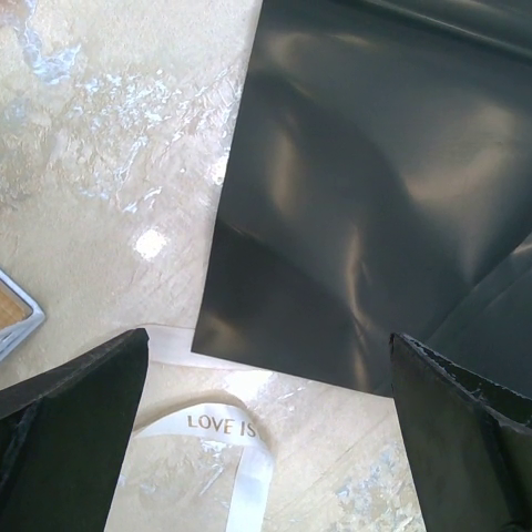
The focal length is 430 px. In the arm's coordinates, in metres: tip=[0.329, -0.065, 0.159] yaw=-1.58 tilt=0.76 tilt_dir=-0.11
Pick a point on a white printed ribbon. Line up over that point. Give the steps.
White printed ribbon: pixel (215, 421)
Going straight down, the gripper lands at: (255, 287)
Error right in the image ≈ -0.027 m
Error up in the image ≈ -0.089 m
Image right, in the arm's axes = (cos(yaw), sin(yaw)) = (cos(-1.58), sin(-1.58)) = (-0.009, -1.000)
Image up, in the arm's axes = (-sin(yaw), cos(yaw)) = (1.000, -0.009)
Move = error right × image right + error up × image up = -0.027 × (-0.009, -1.000) + (-0.089) × (1.000, -0.009) = (-0.089, 0.028) m
Target = tip + move = (0.329, -0.065) + (-0.089, 0.028) = (0.240, -0.037) m
Length of the move = √((-0.089)² + 0.028²) = 0.093 m
Lined up before moving (within 0.02 m)? 0.093 ≥ 0.02, so no
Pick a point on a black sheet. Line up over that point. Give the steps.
Black sheet: pixel (432, 180)
Going straight down, the gripper lands at: (255, 287)
Error right in the image ≈ 0.123 m
Error up in the image ≈ 0.074 m
Image right, in the arm's axes = (cos(yaw), sin(yaw)) = (cos(-1.58), sin(-1.58)) = (-0.009, -1.000)
Image up, in the arm's axes = (-sin(yaw), cos(yaw)) = (1.000, -0.009)
Move = error right × image right + error up × image up = 0.123 × (-0.009, -1.000) + 0.074 × (1.000, -0.009) = (0.073, -0.124) m
Target = tip + move = (0.329, -0.065) + (0.073, -0.124) = (0.402, -0.189) m
Length of the move = √(0.073² + (-0.124)²) = 0.144 m
Lined up before moving (within 0.02 m)? 0.144 ≥ 0.02, so no
